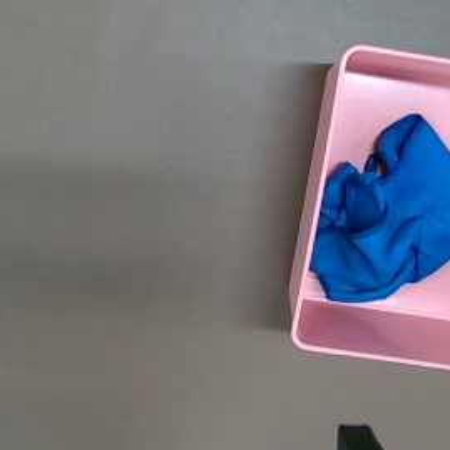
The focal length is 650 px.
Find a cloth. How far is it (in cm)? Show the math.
Position in the image: (395, 218)
Endpoints: (344, 163), (426, 275)
Size in the image = sqrt((426 - 344)^2 + (275 - 163)^2) = 139 px
True size ≈ 12.7 cm
Depth = focal length * true size / size in the image = 650 * 12.7 / 139 = 59.4 cm
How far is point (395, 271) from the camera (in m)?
0.578
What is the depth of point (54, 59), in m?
0.587
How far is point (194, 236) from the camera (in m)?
0.613
